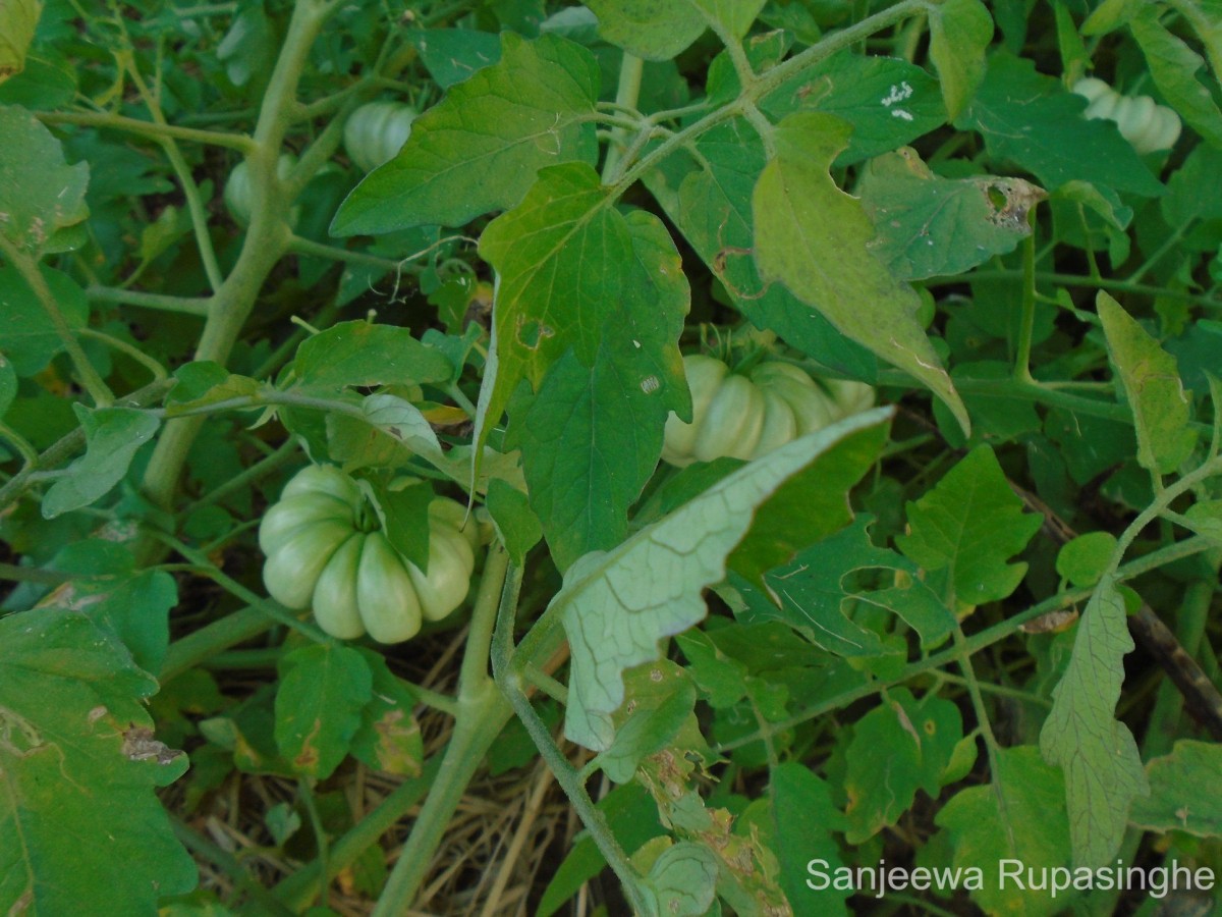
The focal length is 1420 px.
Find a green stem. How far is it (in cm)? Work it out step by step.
Pixel: (982, 638)
Edge pixels: (721, 752), (1209, 539)
Apparent span = √((1209 − 721)² + (752 − 539)²) = 532 px
Real span ≈ 17.5 cm
Depth = focal length × real span ÷ apparent span = 1420 × 17.5 ÷ 532 = 46.7 cm
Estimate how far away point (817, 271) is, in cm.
32.6
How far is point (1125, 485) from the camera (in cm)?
57.4
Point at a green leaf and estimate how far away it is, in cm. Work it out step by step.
Pixel: (605, 340)
Edge pixels: (575, 164), (594, 549)
Apparent span = √((594 − 575)² + (549 − 164)²) = 385 px
Real span ≈ 10.9 cm
Depth = focal length × real span ÷ apparent span = 1420 × 10.9 ÷ 385 = 40.2 cm
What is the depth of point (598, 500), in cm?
40.3
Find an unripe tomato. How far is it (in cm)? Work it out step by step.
Pixel: (359, 558)
Edge pixels: (259, 527), (464, 593)
Apparent span = √((464 − 259)² + (593 − 527)²) = 215 px
Real span ≈ 8.2 cm
Depth = focal length × real span ÷ apparent span = 1420 × 8.2 ÷ 215 = 54.2 cm
